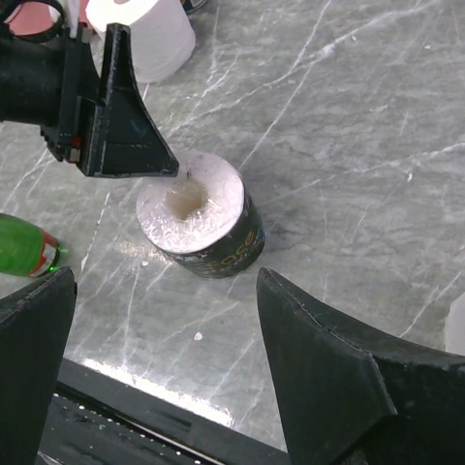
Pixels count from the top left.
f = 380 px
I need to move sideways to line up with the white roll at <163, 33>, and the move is 1.6 cm left.
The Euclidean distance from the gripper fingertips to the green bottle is 32.9 cm.
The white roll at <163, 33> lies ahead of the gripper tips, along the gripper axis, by 41.0 cm.
